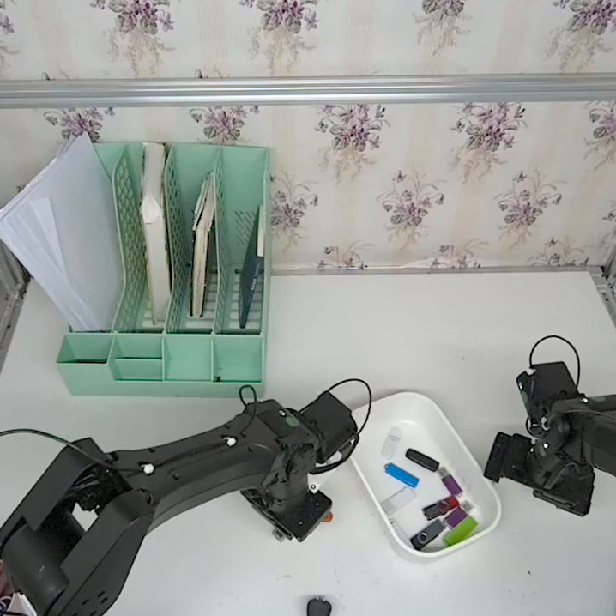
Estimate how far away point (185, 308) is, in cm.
115.2
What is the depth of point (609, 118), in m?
1.042
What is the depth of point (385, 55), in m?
0.958
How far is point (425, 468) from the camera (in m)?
0.958
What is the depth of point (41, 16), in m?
0.895
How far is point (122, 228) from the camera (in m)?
1.052
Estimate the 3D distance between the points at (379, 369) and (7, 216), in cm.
63.7
